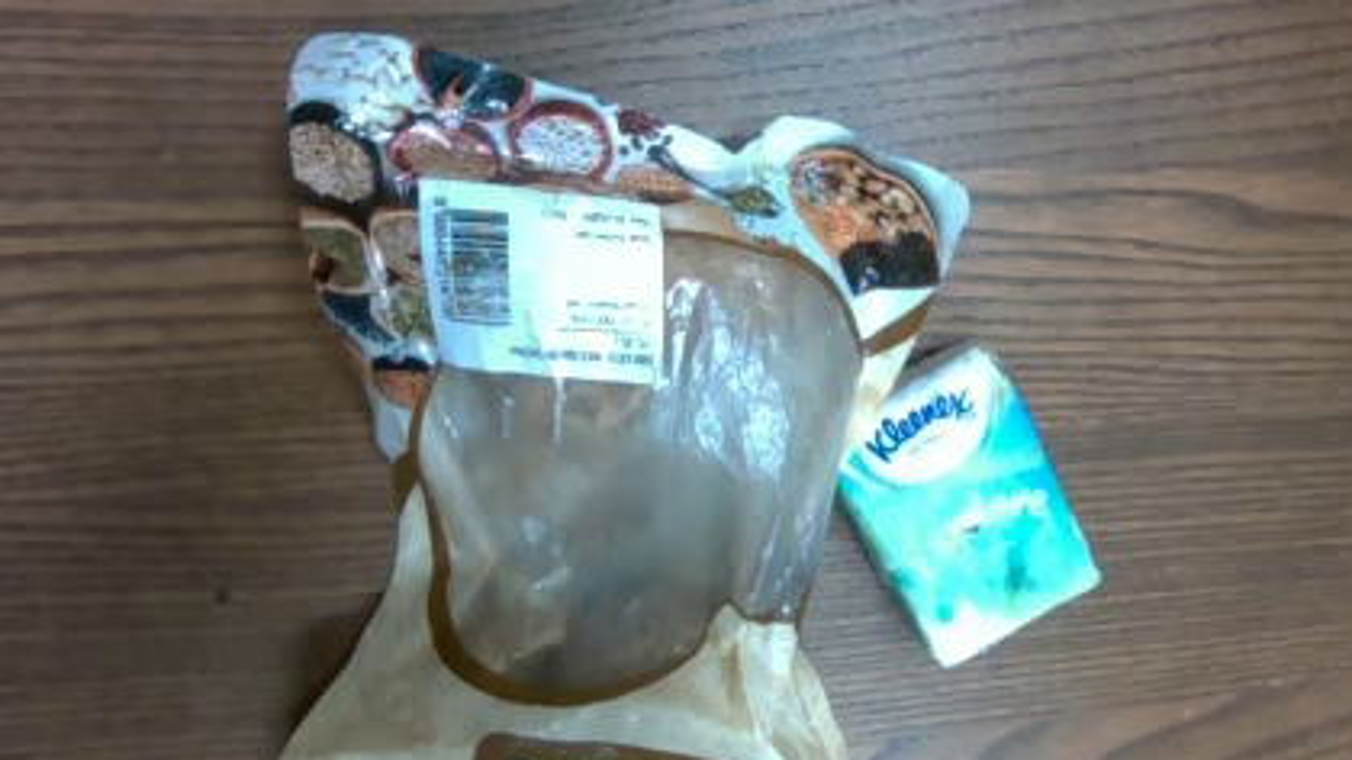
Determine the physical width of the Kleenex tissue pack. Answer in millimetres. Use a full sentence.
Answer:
The estimated width of the Kleenex tissue pack is 52 millimetres.
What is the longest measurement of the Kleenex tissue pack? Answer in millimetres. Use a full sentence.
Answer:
At full length, the Kleenex tissue pack measures close to 74 millimetres.
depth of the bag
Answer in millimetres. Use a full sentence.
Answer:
The bag sits 221 millimetres from the camera.
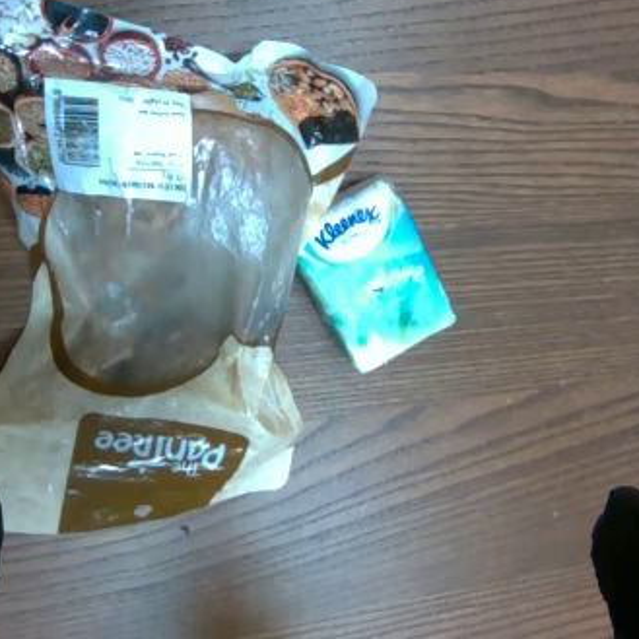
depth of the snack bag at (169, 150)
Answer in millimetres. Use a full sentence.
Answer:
The snack bag at (169, 150) sits 221 millimetres from the camera.
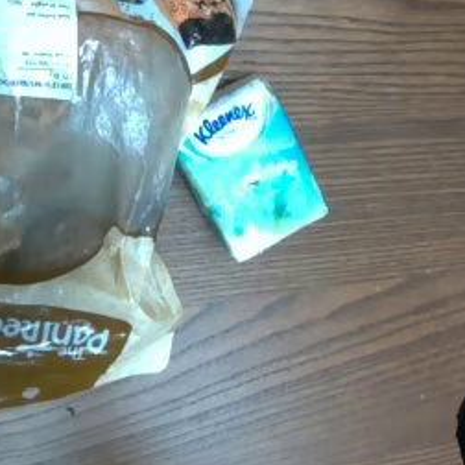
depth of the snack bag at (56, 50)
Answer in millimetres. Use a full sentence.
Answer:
The snack bag at (56, 50) sits 221 millimetres from the camera.
